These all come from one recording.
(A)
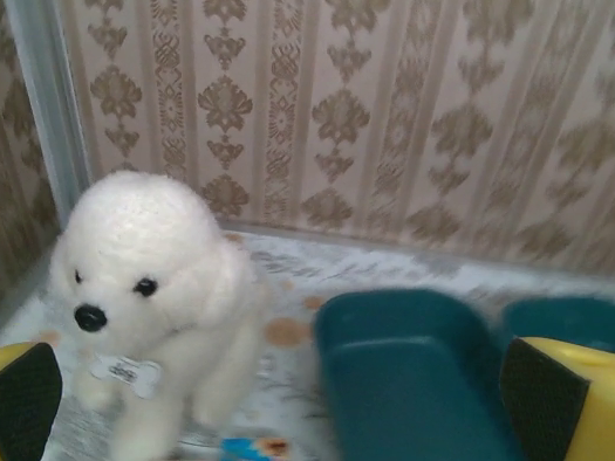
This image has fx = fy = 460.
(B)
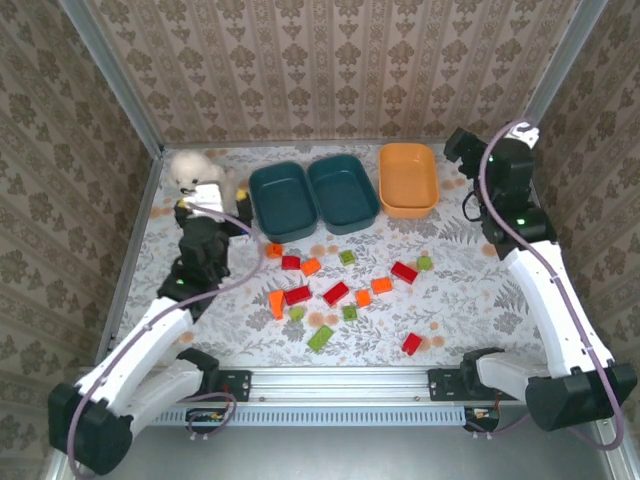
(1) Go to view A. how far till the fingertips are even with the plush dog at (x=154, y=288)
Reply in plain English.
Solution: Estimated 16.5 centimeters.
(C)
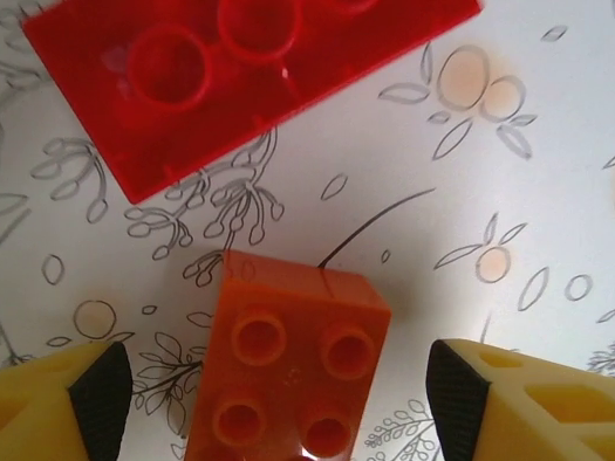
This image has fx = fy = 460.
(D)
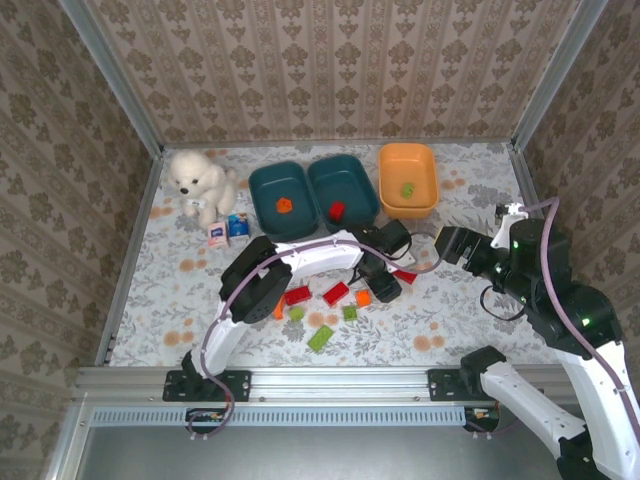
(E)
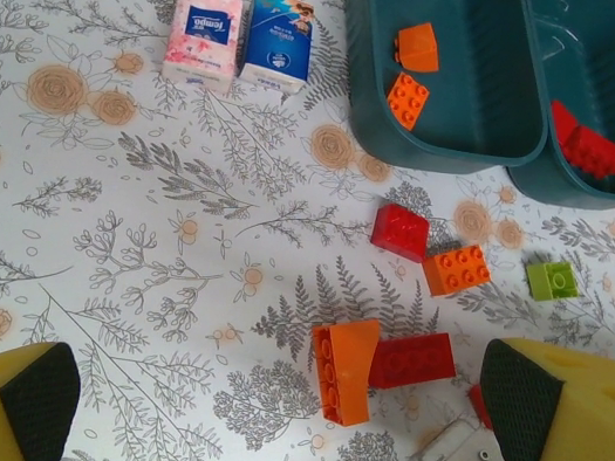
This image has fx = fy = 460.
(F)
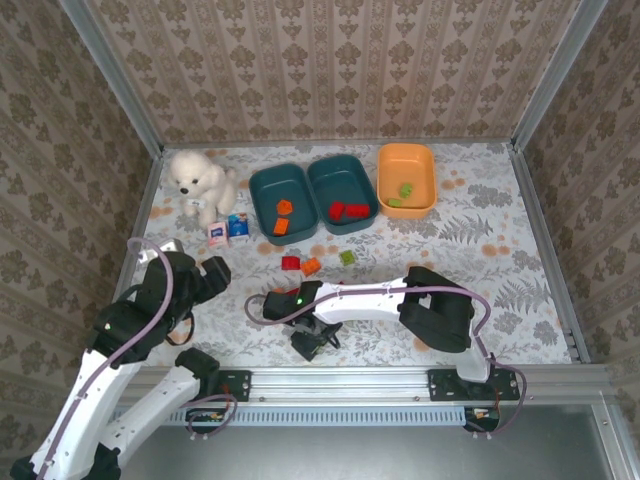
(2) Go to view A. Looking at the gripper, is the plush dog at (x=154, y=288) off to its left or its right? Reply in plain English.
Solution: Left, I think.
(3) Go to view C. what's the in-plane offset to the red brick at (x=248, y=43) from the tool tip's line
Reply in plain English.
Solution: Approximately 0.5 centimeters to the left and 6.2 centimeters up.
